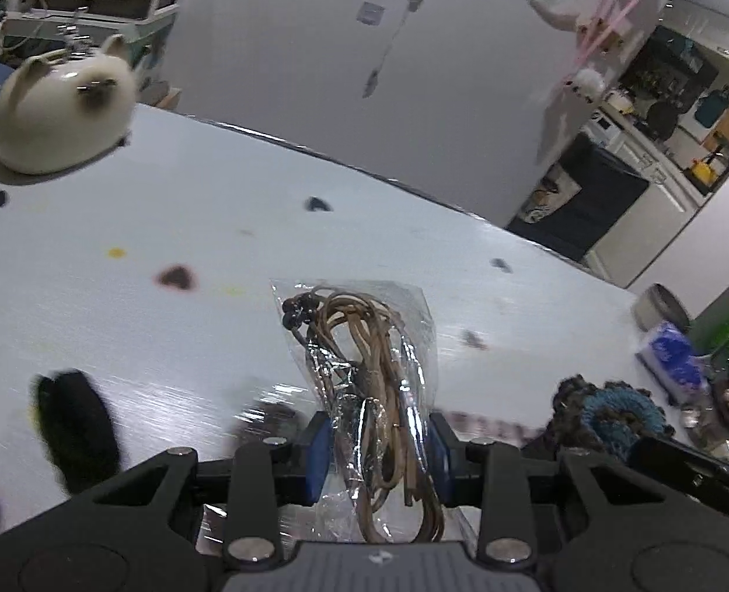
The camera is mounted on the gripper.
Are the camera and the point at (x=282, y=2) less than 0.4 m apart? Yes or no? no
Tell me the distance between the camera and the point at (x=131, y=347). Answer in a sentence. The camera is 0.287 m from the point at (x=131, y=347).
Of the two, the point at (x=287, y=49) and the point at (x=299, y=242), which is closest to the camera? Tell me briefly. The point at (x=299, y=242).
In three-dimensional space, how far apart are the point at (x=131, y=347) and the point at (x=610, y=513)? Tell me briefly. About 0.313 m.
